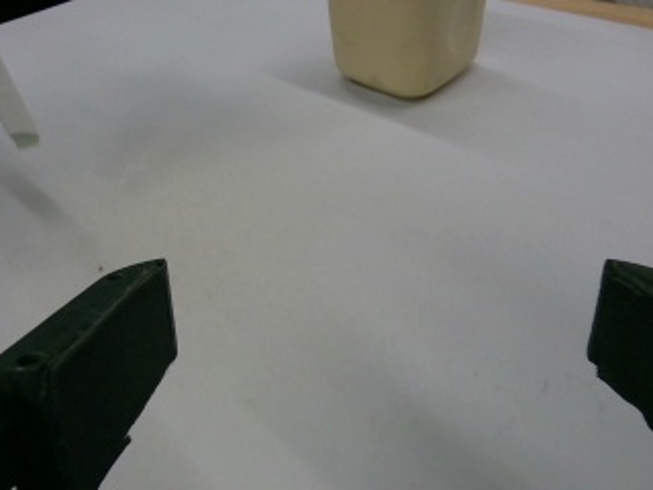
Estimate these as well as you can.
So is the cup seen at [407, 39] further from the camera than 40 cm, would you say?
Nope
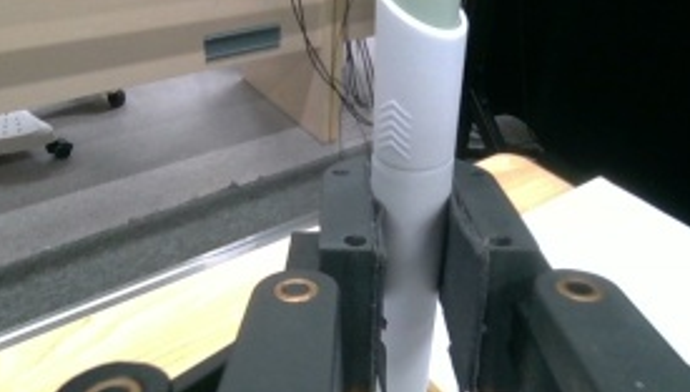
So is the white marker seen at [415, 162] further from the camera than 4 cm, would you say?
Yep
